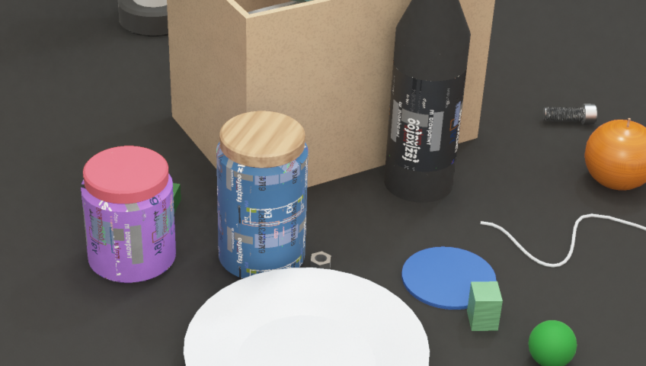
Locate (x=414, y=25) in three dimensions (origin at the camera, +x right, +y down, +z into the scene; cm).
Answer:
(9.0, -15.6, 116.9)

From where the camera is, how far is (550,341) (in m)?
1.041

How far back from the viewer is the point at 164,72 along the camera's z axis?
1.484m

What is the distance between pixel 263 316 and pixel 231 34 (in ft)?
0.927

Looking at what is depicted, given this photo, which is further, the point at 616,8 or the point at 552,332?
the point at 616,8

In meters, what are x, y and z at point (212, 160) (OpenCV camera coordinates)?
(-0.122, -0.025, 1.313)

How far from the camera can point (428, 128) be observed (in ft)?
3.993

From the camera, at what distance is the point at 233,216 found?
1110 millimetres

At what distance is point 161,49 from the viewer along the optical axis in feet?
5.024

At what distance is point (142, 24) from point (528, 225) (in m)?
0.600

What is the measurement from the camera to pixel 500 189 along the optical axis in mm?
1296

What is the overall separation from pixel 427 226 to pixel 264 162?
0.789 ft

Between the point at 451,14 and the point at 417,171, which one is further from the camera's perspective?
the point at 417,171

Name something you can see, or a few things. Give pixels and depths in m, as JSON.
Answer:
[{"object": "bolt", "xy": [572, 113], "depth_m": 1.404}, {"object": "block", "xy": [484, 306], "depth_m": 1.087}]

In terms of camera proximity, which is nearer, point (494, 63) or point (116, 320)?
point (116, 320)

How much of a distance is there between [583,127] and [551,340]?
0.435 meters

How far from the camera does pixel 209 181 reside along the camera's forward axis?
1.289m

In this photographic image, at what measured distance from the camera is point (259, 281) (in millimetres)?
1119
